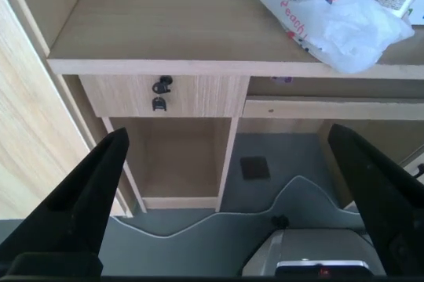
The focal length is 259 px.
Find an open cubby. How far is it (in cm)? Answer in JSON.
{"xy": [176, 159], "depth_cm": 93.7}
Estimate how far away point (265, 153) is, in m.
1.102
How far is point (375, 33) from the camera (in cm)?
37.0
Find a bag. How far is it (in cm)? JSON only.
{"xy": [345, 31], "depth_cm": 36.2}
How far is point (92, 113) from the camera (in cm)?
52.7
